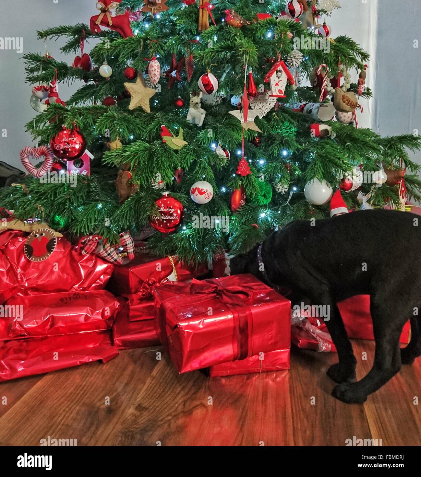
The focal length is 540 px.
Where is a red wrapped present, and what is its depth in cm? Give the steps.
Location: (220, 320)
Edge pixels: (155, 324), (289, 317)
Size in the image = sqrt((289 - 155)**2 + (324 - 317)**2) = 134 px
Real size ~ 28.7 cm
Depth = focal length * real size / size in the image = 540 * 28.7 / 134 = 115.7 cm
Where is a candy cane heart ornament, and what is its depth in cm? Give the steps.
Location: (37, 156)
Edge pixels: (20, 153), (51, 165)
Size in the image = sqrt((51 - 20)**2 + (165 - 153)**2) = 33 px
Real size ~ 9.4 cm
Depth = focal length * real size / size in the image = 540 * 9.4 / 33 = 153.8 cm
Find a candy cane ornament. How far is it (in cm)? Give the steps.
Location: (324, 80)
Edge pixels: (322, 101), (323, 64)
Size in the image = sqrt((323 - 322)**2 + (101 - 64)**2) = 37 px
Real size ~ 10.3 cm
Depth = focal length * real size / size in the image = 540 * 10.3 / 37 = 150.3 cm
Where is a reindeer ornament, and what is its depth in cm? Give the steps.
Location: (196, 109)
Edge pixels: (195, 94), (196, 125)
Size in the image = sqrt((196 - 195)**2 + (125 - 94)**2) = 31 px
Real size ~ 8.2 cm
Depth = focal length * real size / size in the image = 540 * 8.2 / 31 = 142.8 cm
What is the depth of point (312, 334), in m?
1.288
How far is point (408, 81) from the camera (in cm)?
197.9
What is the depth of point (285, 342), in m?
1.201
